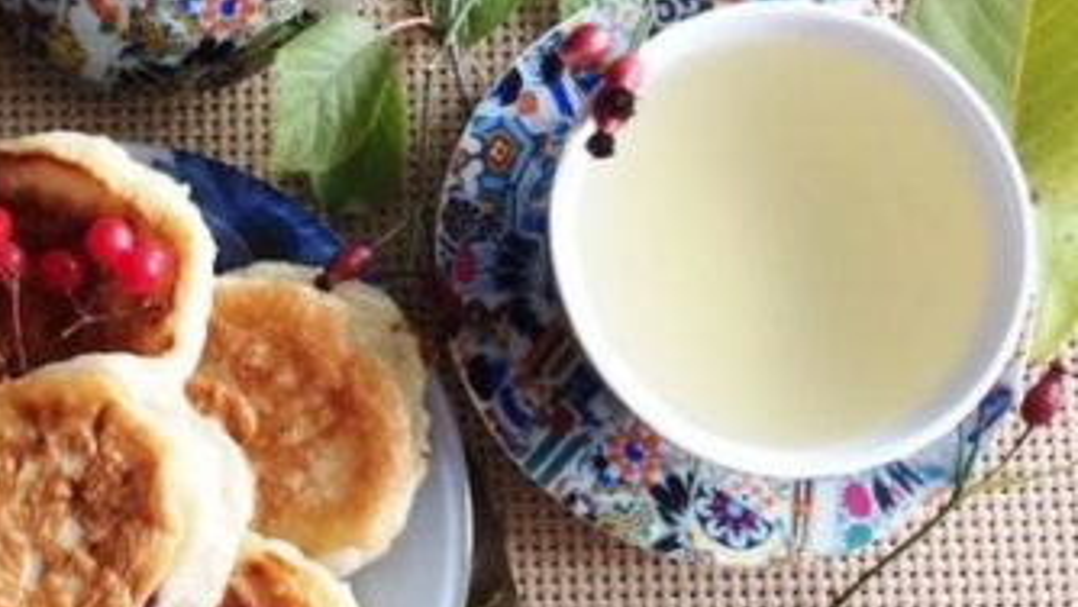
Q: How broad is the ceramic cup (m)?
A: 0.111
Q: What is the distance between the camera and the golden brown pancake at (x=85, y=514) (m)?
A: 0.810
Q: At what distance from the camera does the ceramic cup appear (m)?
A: 0.839
